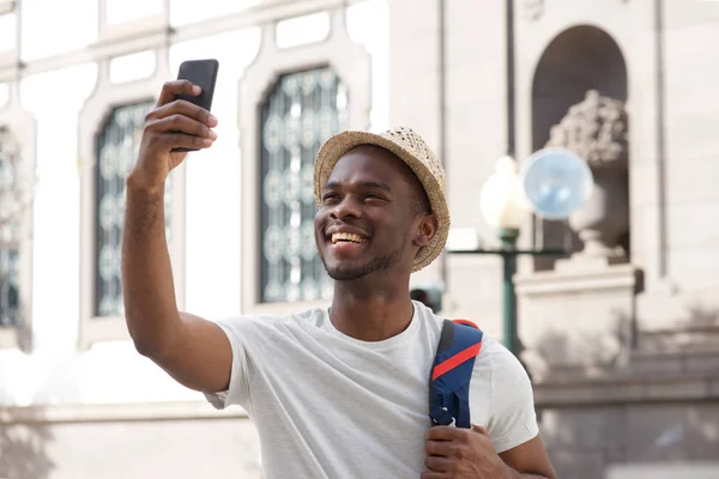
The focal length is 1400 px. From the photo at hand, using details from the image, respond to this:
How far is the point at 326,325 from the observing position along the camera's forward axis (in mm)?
3510

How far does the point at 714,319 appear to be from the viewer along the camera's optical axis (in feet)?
43.2

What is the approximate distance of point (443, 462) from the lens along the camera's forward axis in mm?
3256

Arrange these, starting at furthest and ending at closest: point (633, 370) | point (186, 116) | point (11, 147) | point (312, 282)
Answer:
1. point (11, 147)
2. point (312, 282)
3. point (633, 370)
4. point (186, 116)

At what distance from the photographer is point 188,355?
317 cm

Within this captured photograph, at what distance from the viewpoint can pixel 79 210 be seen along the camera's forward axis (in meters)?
19.0

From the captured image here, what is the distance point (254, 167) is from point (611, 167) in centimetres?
483

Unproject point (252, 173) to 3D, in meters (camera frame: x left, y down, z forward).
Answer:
(1.31, -0.81, 17.16)

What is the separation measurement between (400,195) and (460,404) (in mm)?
567

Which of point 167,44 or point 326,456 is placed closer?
point 326,456

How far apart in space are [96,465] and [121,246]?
51.2 ft

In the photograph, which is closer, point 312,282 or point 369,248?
point 369,248

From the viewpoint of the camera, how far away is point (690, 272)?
1341cm

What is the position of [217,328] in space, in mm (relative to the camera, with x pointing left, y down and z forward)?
(333, 209, 3291)

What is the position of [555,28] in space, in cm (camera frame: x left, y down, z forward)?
(-204, -220, 1459)

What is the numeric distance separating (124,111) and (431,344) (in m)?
15.8

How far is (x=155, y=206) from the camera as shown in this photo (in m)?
3.02

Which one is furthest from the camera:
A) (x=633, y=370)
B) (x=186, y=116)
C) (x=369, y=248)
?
(x=633, y=370)

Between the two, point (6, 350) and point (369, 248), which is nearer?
point (369, 248)

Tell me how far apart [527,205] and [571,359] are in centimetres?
388

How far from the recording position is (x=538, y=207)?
401 inches

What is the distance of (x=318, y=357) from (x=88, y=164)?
16012 mm

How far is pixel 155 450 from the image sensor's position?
1762 centimetres
